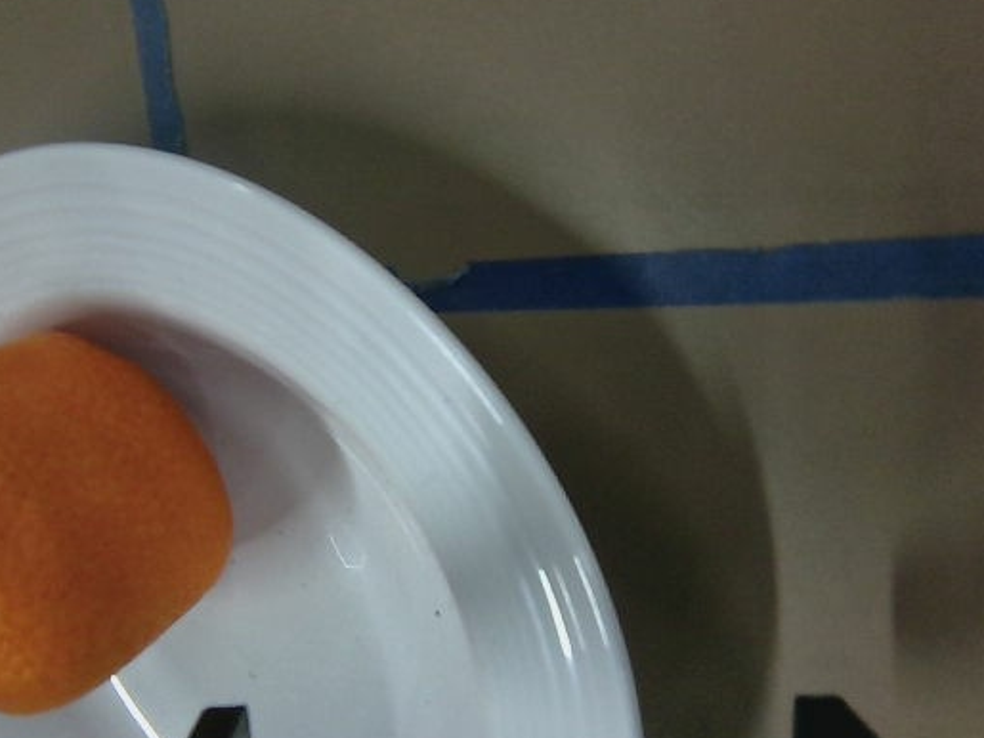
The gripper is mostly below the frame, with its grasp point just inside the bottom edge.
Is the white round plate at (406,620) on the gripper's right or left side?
To center on the white round plate at (406,620), the arm must translate left.
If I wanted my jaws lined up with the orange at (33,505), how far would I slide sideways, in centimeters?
Laterally, the orange at (33,505) lies away from the gripper tips by 8.7 centimeters left.
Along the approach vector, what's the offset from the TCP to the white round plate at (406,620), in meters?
For the fingertips to be even with the white round plate at (406,620), the arm must advance 0.035 meters.
